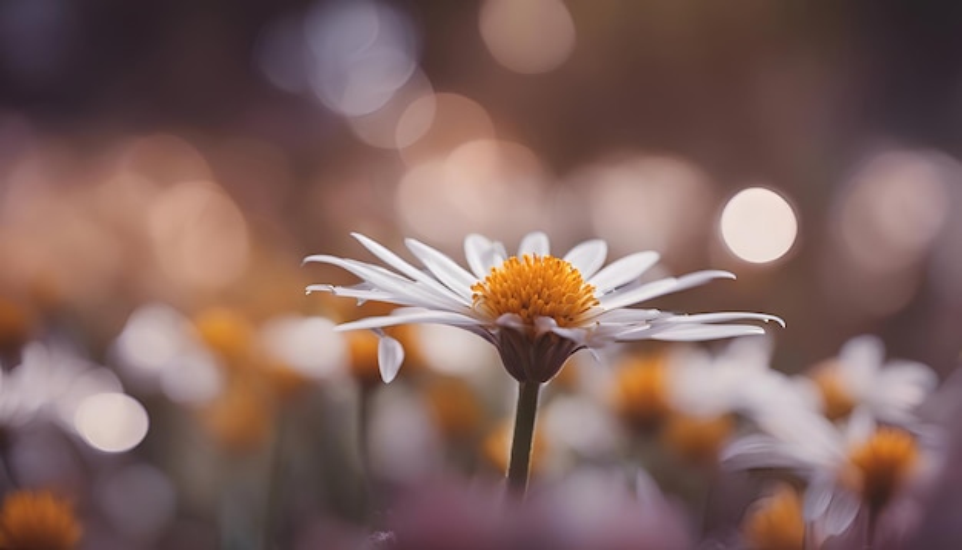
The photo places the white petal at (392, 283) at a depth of 16 centimetres.
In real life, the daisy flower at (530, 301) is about 5 centimetres long.
